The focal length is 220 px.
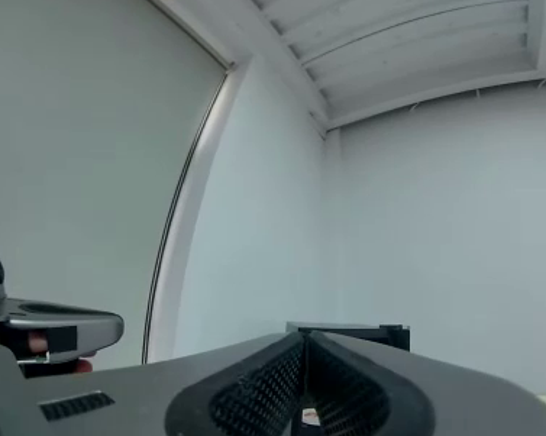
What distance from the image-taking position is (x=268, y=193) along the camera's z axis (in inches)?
53.33

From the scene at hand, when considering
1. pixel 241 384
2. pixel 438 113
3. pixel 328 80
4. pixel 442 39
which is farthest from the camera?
pixel 328 80

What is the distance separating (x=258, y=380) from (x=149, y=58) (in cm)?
153.0

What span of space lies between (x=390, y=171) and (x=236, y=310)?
1.571m

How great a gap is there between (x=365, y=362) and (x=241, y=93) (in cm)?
146.5

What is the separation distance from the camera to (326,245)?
1.758 metres

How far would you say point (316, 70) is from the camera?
1.777 metres

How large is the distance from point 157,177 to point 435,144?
200.1 centimetres

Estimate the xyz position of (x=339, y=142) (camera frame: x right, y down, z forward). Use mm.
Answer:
(665, -774, 2088)

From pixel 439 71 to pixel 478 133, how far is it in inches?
27.66

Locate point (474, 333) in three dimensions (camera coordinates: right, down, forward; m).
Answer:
(1.218, 0.725, 0.907)

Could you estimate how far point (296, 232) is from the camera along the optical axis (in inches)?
60.30

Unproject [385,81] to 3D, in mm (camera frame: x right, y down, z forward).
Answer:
(1031, -1309, 1704)

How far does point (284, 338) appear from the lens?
97 millimetres

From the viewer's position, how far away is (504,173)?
3.435 ft

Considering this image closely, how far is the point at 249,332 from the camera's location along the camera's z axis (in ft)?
3.487

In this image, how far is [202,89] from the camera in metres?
1.316

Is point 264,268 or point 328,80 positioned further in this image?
point 328,80

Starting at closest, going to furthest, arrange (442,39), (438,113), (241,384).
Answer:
(241,384) < (442,39) < (438,113)

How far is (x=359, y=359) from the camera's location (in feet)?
0.235

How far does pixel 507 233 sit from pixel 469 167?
576mm

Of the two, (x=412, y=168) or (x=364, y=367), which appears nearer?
(x=364, y=367)

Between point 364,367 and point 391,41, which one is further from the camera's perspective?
point 391,41
